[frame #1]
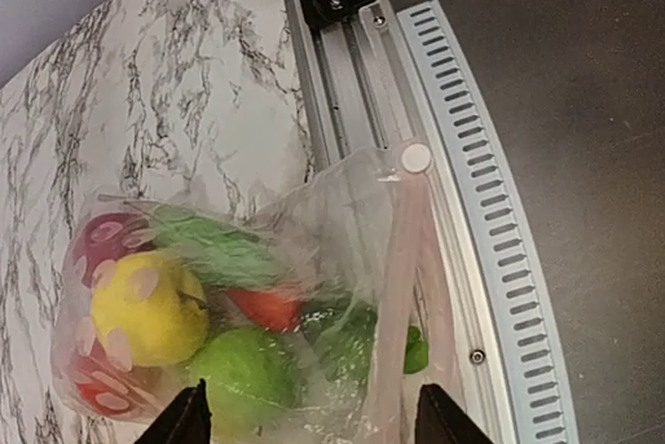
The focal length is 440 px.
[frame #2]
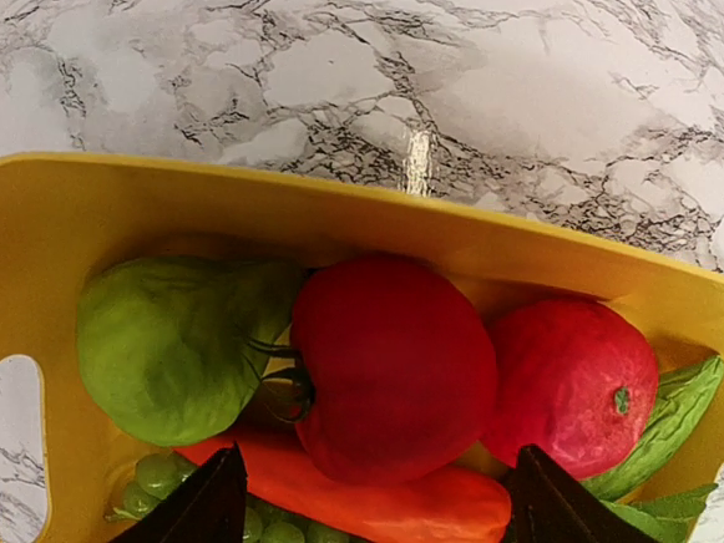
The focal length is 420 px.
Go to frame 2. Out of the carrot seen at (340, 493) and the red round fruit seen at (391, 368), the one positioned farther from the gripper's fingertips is the carrot.
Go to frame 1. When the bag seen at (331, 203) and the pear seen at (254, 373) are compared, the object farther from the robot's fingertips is the bag.
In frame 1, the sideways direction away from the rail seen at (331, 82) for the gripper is left.
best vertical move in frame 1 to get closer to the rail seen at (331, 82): up
